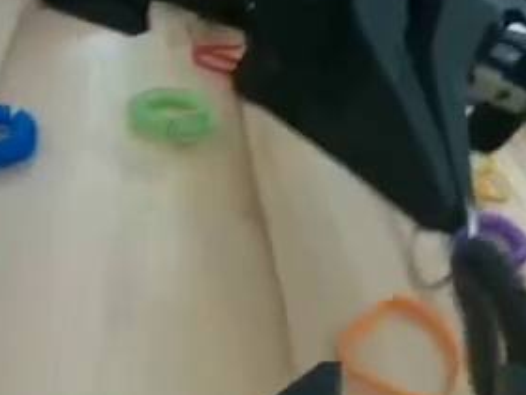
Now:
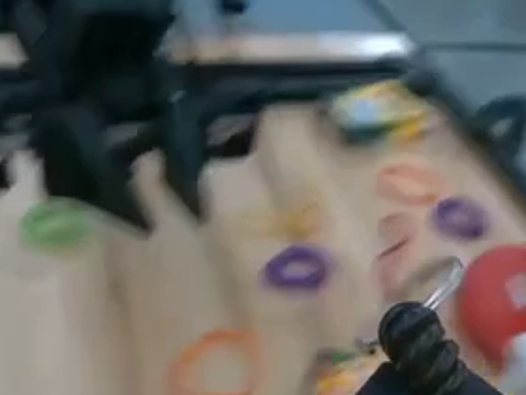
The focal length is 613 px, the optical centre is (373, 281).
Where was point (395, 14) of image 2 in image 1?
hidden
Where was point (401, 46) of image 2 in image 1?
out of view
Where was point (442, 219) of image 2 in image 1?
out of view
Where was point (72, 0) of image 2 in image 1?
out of view
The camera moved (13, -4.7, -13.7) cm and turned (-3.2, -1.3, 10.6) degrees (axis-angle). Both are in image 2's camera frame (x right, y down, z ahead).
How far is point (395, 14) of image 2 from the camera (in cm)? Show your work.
In image 1: hidden, so can't triangulate
Depth ≈ 312.5 cm
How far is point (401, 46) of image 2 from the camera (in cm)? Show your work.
In image 1: out of view, so can't triangulate
Depth ≈ 83.5 cm
